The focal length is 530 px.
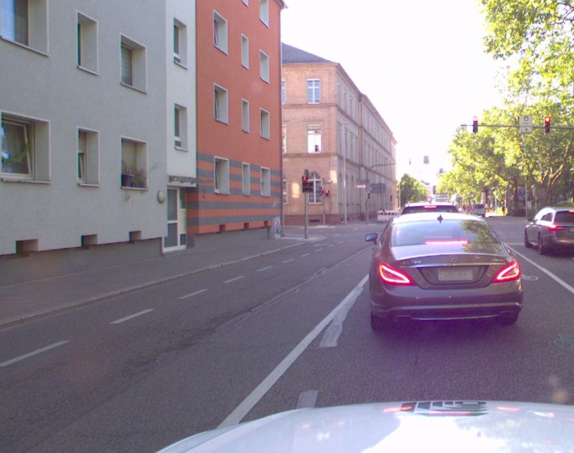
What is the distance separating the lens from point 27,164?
43.6 ft

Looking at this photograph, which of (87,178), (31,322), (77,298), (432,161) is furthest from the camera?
(432,161)

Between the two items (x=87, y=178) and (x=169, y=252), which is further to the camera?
(x=169, y=252)

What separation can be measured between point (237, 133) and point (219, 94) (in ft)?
5.74

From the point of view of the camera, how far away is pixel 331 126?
45.0 m

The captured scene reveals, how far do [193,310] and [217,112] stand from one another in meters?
14.5

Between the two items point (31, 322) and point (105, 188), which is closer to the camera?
point (31, 322)

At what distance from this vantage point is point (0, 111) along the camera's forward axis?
12015 millimetres

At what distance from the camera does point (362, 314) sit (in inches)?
299

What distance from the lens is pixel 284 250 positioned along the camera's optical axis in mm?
21012

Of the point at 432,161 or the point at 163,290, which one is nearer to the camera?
the point at 163,290

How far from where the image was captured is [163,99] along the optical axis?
17656 millimetres

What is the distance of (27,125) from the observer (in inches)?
526

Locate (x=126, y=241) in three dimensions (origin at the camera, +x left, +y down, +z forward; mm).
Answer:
(4006, 364, 15981)

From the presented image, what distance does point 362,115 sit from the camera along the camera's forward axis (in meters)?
56.6

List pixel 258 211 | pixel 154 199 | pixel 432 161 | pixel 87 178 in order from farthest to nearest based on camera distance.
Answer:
pixel 432 161 → pixel 258 211 → pixel 154 199 → pixel 87 178

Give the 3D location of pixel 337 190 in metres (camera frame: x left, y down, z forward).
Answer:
(-4.48, -3.01, 45.06)

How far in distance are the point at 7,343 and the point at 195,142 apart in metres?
12.7

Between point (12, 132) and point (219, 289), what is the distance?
5871 mm

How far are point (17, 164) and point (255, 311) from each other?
24.4 ft

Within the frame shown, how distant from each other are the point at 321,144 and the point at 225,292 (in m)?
35.8

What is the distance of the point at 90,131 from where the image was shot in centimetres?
1461

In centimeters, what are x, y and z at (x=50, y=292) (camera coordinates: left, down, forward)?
(414, 118, 1157)
